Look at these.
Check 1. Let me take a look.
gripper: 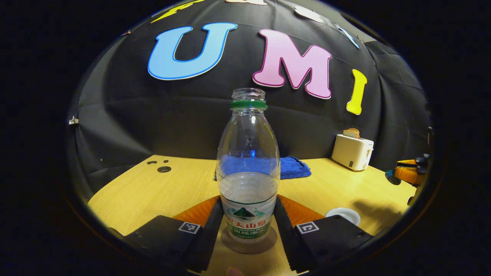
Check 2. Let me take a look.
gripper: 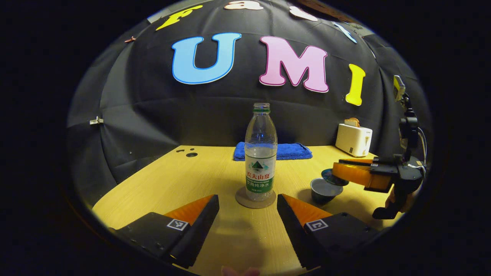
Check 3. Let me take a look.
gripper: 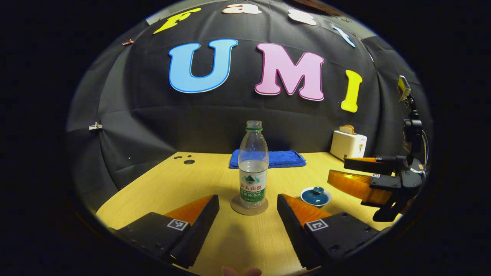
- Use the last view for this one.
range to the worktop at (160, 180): 339 millimetres
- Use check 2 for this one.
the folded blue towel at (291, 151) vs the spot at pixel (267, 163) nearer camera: the spot at pixel (267, 163)
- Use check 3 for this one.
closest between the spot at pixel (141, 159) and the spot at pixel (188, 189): the spot at pixel (188, 189)
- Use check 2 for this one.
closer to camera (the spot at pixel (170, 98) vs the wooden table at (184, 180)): the wooden table at (184, 180)
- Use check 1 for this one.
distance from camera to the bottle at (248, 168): 93 millimetres
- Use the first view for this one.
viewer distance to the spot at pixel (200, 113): 359 millimetres
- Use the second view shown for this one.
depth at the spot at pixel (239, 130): 537 millimetres
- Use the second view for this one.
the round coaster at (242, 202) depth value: 236 millimetres
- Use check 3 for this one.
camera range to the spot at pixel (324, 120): 535 millimetres
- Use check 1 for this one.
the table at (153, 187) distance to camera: 240 millimetres
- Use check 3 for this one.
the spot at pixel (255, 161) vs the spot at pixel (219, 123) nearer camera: the spot at pixel (255, 161)
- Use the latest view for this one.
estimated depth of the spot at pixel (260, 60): 407 millimetres
